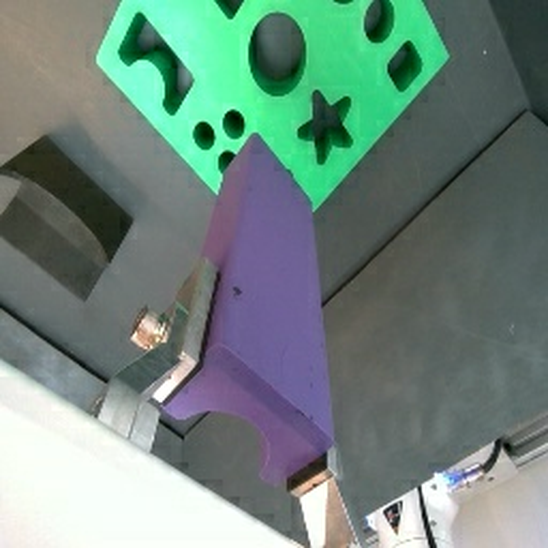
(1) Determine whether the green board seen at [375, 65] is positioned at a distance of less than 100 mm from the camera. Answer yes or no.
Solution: No.
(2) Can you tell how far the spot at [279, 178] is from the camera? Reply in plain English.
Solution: From the viewpoint of this photo, the spot at [279, 178] is 228 mm away.
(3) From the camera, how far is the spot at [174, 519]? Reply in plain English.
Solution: From the lens, the spot at [174, 519] is about 72 mm away.
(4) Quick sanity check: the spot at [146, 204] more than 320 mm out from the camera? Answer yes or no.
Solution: Yes.
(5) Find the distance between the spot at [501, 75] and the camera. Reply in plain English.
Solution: The depth of the spot at [501, 75] is 357 mm.
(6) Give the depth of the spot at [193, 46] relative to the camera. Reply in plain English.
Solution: The picture puts the spot at [193, 46] at a depth of 301 mm.
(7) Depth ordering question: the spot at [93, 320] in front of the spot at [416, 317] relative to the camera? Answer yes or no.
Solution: No.
